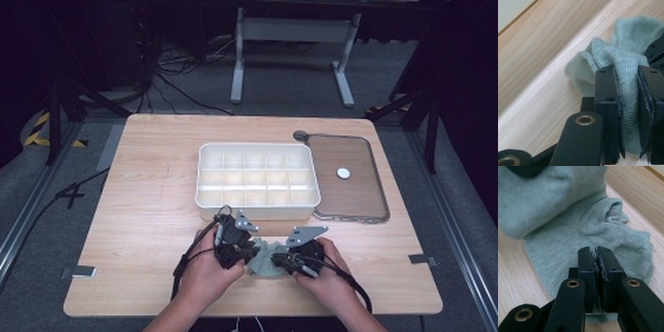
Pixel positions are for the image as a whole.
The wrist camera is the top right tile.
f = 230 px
Prompt: Which is more close to camera, the grey-green sock at (x=634, y=61) or pixel (x=660, y=18)?
Response: grey-green sock at (x=634, y=61)

Prompt: depth of pixel (x=561, y=99)
In inches, please. Just the number.
Response: 6

Prompt: Assess if pixel (x=538, y=109) is at a larger distance from the camera than pixel (x=618, y=59). Write 1 for yes and 0 for no.
Response: 1

Prompt: what is distance of pixel (x=600, y=31) to the camera
In inches, please. Just the number.
Response: 7

Prompt: Kindly provide the distance between pixel (x=660, y=18) and pixel (x=618, y=59). In inches, please. Just the number.
Response: 4

Prompt: How far away from the viewer does pixel (x=516, y=49) sit? In inches, please. Just the number.
Response: 7

Prompt: From the camera's point of view, is pixel (x=529, y=8) more than 10 inches away? Write 1 for yes and 0 for no.
Response: 0

